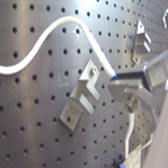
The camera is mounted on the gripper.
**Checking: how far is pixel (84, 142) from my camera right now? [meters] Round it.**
about 0.23 metres

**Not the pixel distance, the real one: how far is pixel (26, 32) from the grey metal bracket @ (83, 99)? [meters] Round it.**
about 0.10 metres

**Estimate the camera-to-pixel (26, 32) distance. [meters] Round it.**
about 0.17 metres

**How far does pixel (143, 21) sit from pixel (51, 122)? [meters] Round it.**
about 0.31 metres

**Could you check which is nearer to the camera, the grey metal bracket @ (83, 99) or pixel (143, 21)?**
the grey metal bracket @ (83, 99)

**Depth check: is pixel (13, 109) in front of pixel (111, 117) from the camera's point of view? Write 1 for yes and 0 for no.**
1

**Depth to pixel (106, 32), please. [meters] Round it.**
about 0.26 metres

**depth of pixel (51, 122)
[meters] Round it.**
about 0.19 metres

